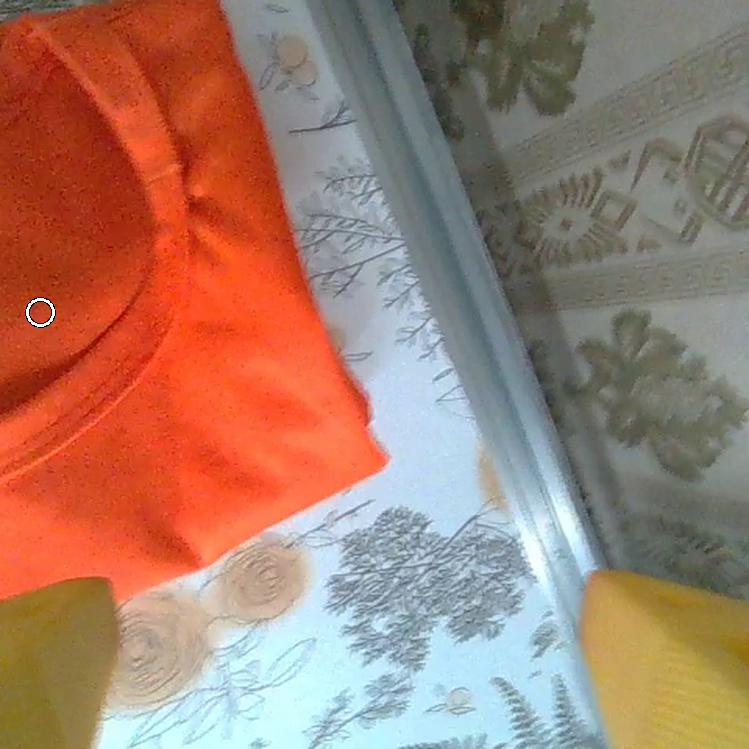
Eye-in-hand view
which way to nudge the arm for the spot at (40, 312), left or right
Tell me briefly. Left, judging by the image.
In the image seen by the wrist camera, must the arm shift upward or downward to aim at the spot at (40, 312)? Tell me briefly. Up from the camera's view.
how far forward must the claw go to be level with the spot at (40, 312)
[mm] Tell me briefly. About 72 millimetres.
